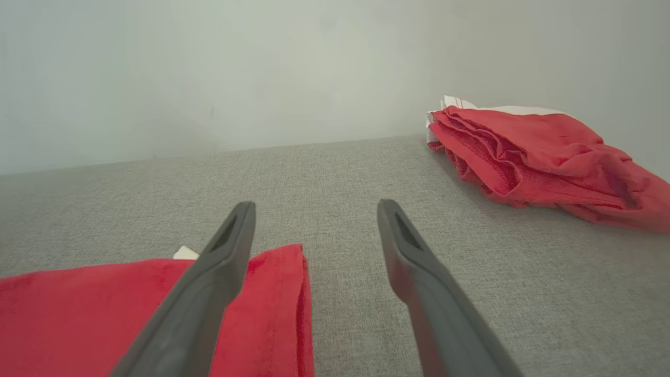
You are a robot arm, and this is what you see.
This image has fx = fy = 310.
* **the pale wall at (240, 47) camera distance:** 44.4 cm.
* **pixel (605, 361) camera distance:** 14.2 cm.
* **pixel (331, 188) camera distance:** 26.5 cm.
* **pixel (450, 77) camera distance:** 49.2 cm.
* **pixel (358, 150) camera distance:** 33.9 cm.
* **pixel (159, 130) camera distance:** 49.3 cm.
